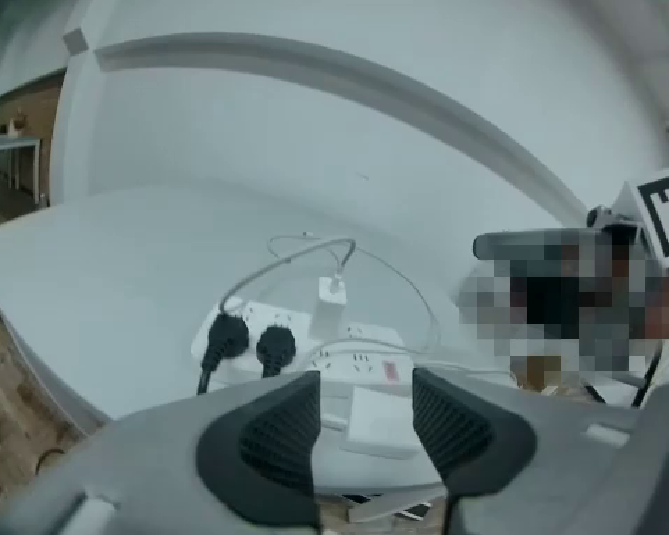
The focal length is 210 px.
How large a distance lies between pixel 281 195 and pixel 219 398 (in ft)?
3.784

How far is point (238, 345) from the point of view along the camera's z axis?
161 mm

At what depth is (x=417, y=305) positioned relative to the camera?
17.35 inches

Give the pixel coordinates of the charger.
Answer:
[330,295]

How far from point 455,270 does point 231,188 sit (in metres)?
1.320

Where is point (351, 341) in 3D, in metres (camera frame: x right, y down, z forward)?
(0.017, 0.083, 0.227)

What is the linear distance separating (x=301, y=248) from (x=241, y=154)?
0.870 meters

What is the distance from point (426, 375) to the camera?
0.082 m

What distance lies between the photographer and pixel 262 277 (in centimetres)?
35.2

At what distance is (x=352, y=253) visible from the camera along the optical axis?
23.97 inches

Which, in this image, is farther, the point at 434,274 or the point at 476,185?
the point at 434,274

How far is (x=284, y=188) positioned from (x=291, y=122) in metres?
0.343

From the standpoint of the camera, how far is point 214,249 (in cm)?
38.2

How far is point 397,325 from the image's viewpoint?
1.121 ft

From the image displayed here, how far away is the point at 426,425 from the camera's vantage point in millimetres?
74

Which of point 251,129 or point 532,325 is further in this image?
point 251,129

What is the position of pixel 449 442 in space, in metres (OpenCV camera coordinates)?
(0.040, 0.065, 0.056)

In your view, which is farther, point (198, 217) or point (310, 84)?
point (310, 84)
